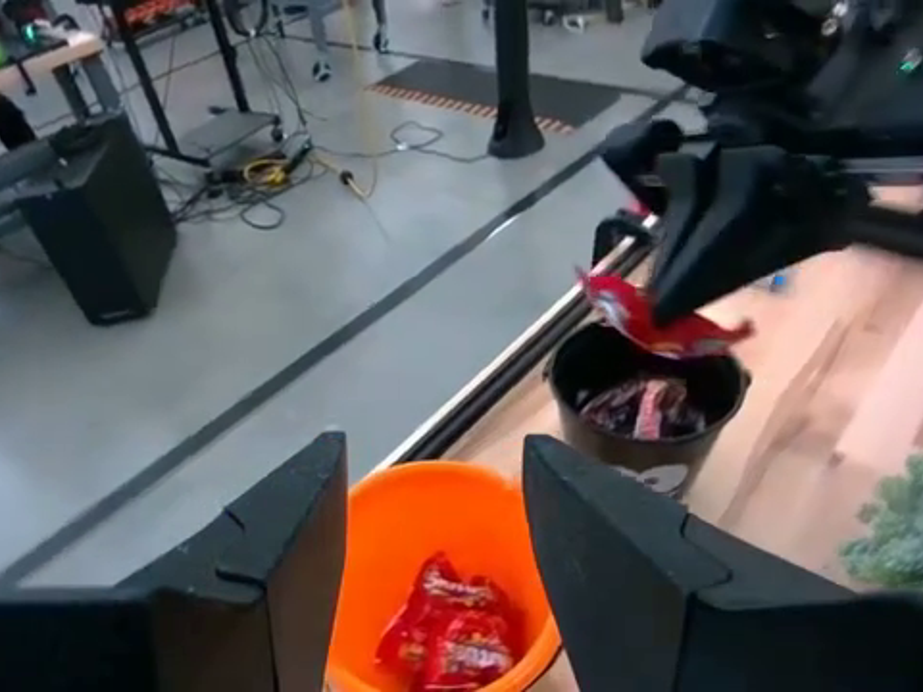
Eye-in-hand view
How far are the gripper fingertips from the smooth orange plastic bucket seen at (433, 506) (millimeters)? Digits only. 355
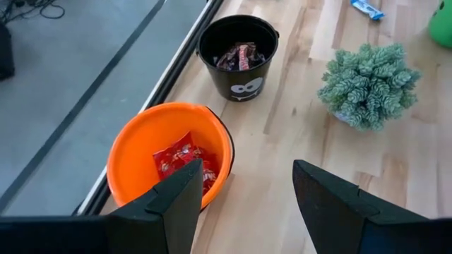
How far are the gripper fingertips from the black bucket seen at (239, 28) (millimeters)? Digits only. 421
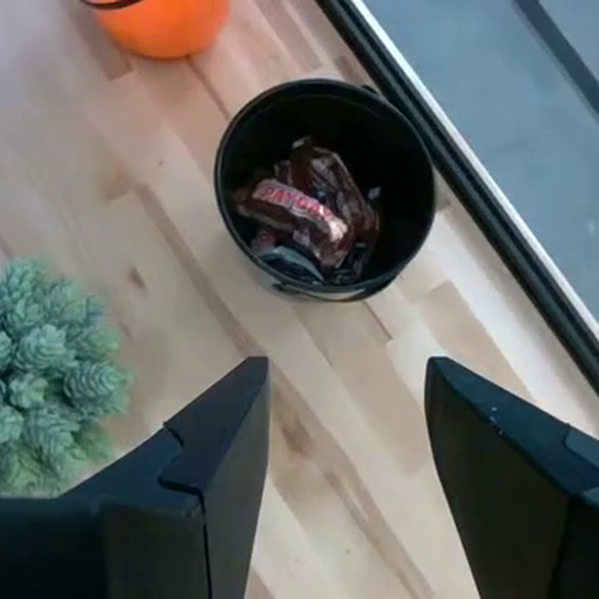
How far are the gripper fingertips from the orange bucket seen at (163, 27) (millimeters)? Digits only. 394
